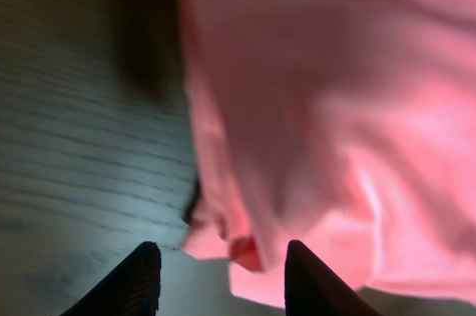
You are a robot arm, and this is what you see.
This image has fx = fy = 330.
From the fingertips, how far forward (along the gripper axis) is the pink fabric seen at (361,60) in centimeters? ~6.3 cm
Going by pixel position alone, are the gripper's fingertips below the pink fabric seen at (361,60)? yes
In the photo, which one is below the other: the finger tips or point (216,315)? point (216,315)
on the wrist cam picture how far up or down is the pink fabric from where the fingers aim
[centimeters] 4.4 cm up
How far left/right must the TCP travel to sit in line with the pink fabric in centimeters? 6.0 cm right
